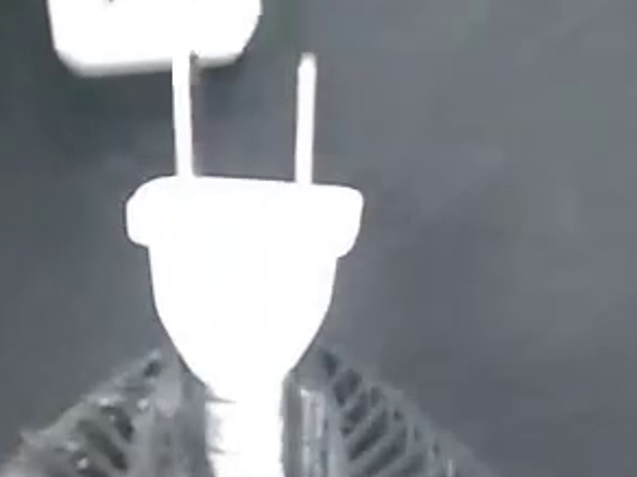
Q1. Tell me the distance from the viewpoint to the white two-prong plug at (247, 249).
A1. about 11.3 cm

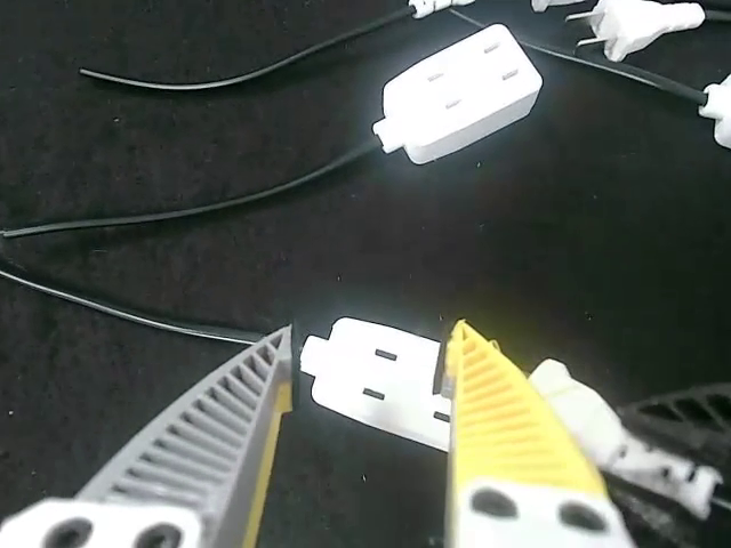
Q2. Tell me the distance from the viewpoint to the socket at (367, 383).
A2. about 15.2 cm

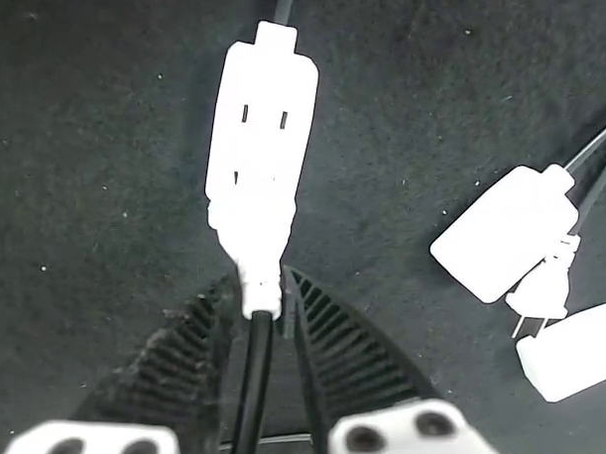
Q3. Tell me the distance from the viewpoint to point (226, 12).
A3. about 13.9 cm

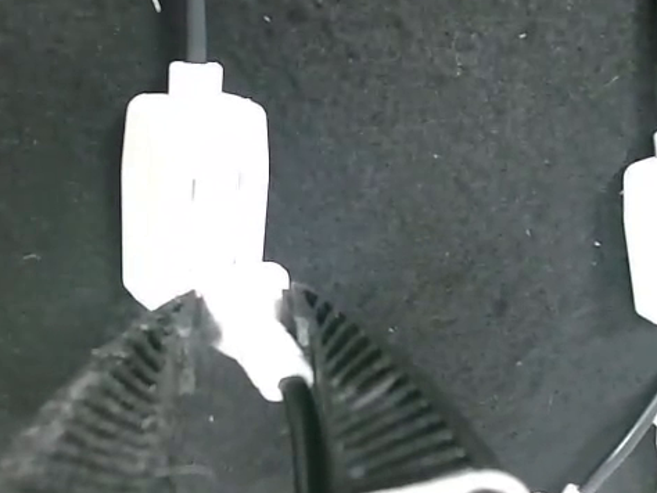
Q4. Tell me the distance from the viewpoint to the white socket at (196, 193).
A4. about 13.9 cm

